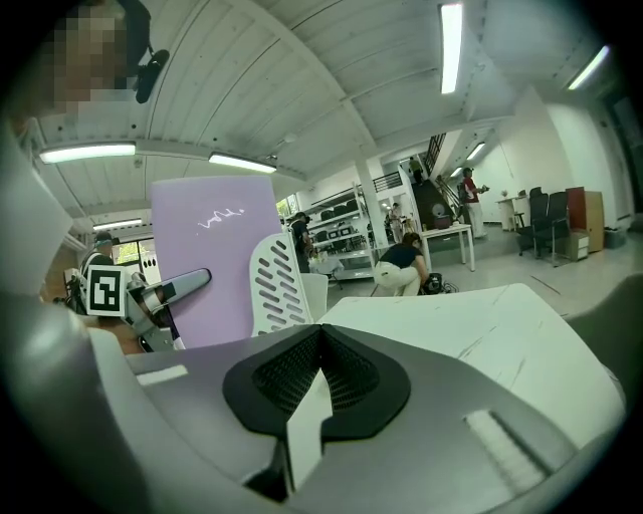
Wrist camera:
**Question:** Please report the distance between the lens and the white perforated file holder near [279, 290]. Answer in cm.
**Answer:** About 28 centimetres from the camera.

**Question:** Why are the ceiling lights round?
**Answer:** They're not round; they're long and straight

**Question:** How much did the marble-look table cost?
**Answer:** Can't tell from the photo

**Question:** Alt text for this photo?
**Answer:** Gripper's wide-angle view of a busy workshop

